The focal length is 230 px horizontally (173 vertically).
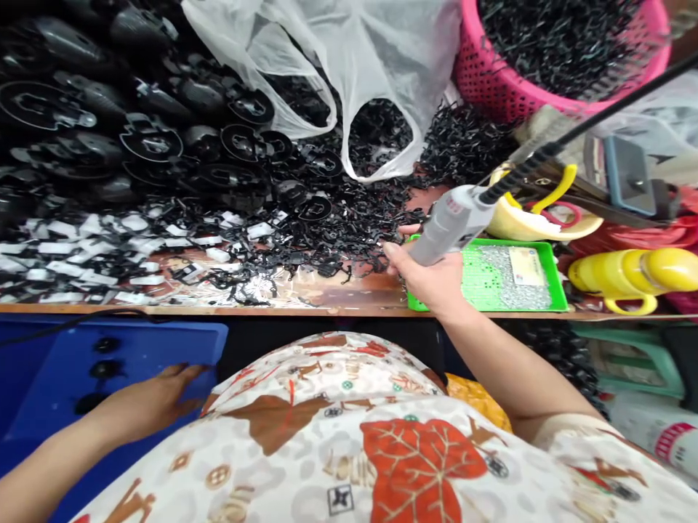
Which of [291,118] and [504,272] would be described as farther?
[504,272]

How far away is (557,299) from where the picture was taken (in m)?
0.340

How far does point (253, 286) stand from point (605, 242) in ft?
1.903

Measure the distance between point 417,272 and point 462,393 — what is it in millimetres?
498

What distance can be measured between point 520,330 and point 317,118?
0.978m

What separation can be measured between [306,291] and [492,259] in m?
0.312

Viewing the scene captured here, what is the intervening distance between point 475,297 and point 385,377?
0.213 m

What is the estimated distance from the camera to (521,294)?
0.350 m

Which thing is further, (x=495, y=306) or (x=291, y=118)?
(x=495, y=306)

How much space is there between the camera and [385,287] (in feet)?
1.162

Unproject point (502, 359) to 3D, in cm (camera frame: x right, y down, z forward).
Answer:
(16.1, 13.7, 22.8)

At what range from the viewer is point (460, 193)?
5.78 inches

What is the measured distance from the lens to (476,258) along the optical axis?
0.370m

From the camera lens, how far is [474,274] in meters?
0.362

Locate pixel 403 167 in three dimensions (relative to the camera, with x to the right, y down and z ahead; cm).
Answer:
(8.3, -18.7, 33.7)

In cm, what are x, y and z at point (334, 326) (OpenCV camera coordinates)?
(-3.1, 18.9, 50.9)

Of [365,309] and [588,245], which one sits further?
[588,245]

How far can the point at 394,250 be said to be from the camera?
0.781ft

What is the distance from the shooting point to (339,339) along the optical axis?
0.344 metres

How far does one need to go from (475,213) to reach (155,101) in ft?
1.173

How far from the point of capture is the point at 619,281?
1.034 ft
